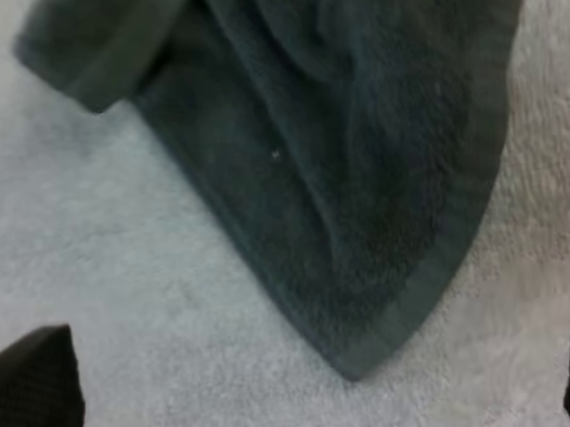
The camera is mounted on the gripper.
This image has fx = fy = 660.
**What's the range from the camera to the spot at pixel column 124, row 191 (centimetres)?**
The camera is 28.9 cm from the spot at pixel column 124, row 191.

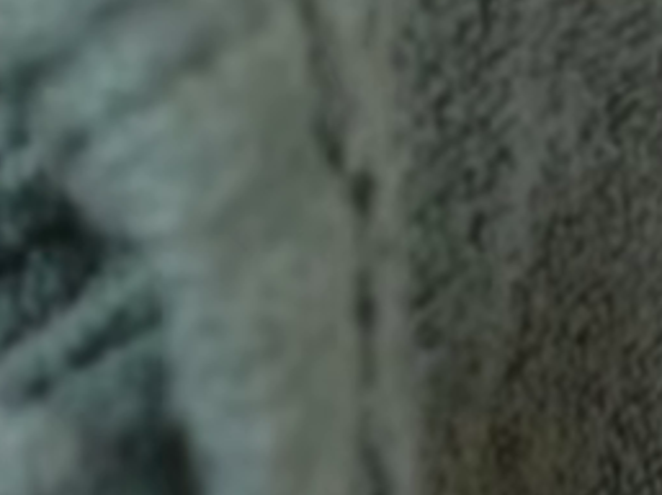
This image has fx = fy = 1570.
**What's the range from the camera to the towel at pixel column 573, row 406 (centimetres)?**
The camera is 14.2 cm from the towel at pixel column 573, row 406.

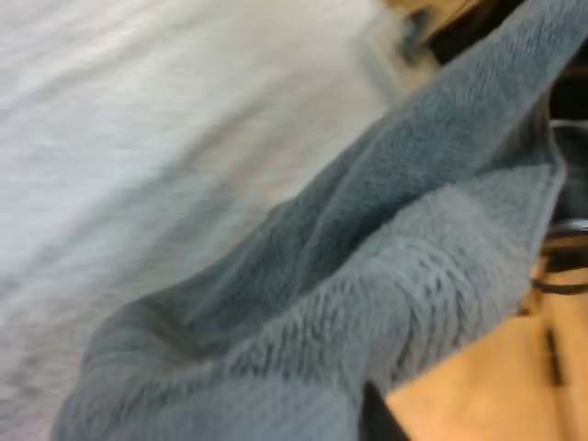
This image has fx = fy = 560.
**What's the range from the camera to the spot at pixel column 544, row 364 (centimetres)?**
The camera is 54.7 cm from the spot at pixel column 544, row 364.

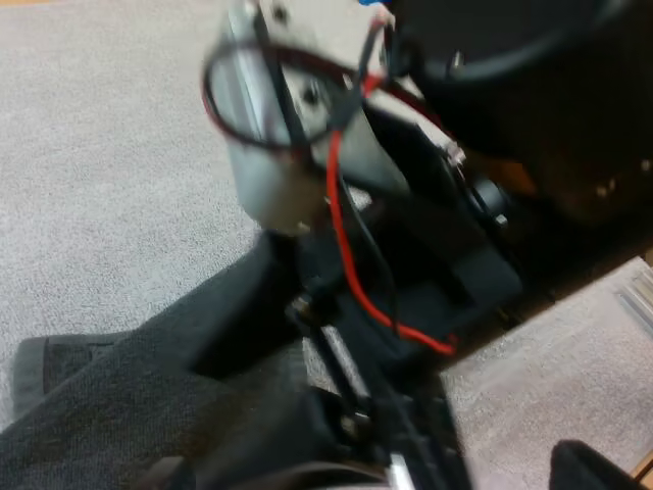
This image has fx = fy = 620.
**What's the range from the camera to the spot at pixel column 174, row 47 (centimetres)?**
The camera is 55.6 cm from the spot at pixel column 174, row 47.

